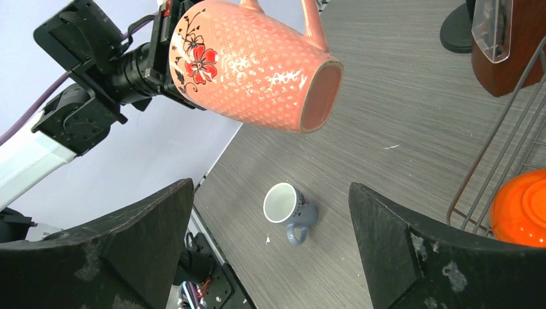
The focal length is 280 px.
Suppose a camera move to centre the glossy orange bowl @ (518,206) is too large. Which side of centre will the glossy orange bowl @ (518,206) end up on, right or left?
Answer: left
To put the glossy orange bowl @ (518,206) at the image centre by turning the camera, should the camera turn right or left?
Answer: right
